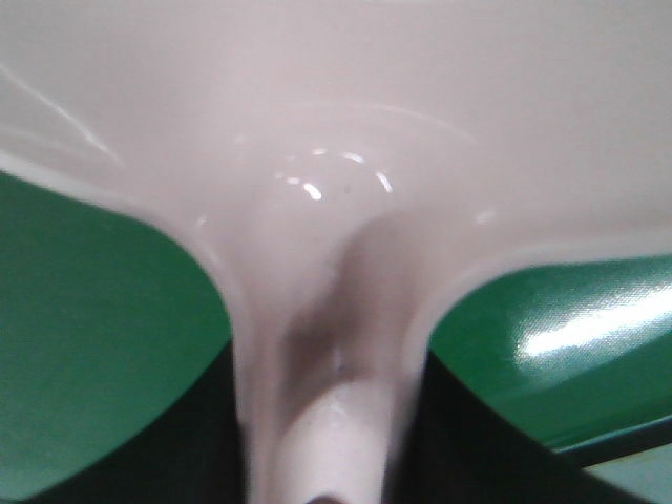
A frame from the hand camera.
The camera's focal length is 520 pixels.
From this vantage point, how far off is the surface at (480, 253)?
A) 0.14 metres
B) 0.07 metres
A) 0.14 metres
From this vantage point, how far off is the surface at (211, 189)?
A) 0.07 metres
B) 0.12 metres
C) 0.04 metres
B) 0.12 metres
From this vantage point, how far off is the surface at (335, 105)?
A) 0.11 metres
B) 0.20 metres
A) 0.11 metres
